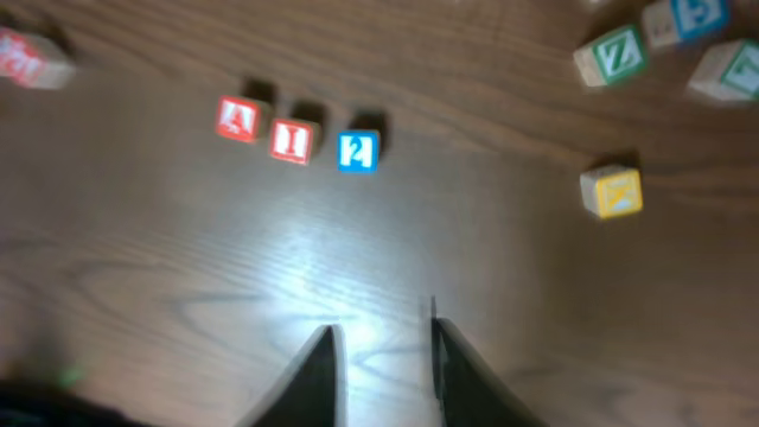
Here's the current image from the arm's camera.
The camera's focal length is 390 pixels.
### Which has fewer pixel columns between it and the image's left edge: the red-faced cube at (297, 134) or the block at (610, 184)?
The red-faced cube.

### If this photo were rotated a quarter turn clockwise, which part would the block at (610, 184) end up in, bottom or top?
Bottom.

